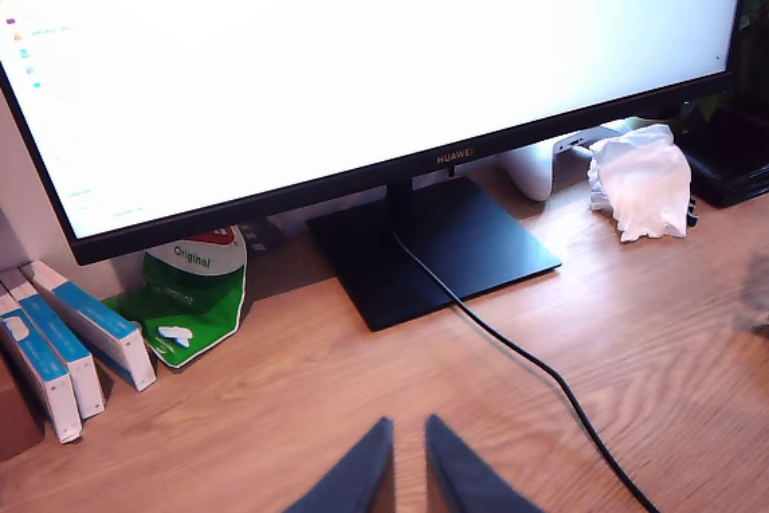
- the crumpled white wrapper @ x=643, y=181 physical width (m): 0.09
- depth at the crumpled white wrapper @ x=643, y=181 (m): 0.57
